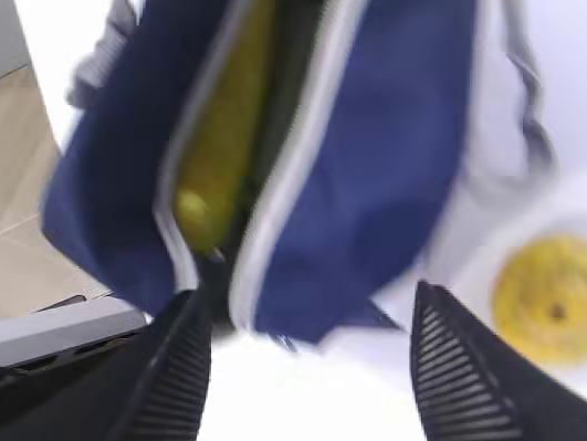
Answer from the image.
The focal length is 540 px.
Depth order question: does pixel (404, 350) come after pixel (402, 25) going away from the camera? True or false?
true
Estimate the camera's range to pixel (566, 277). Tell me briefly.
Its depth is about 0.335 metres.
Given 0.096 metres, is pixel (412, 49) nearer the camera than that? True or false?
false
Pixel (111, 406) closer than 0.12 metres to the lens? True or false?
true
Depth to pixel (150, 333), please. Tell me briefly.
Close to 0.096 metres.
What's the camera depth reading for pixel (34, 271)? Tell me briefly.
Estimated at 1.275 metres.
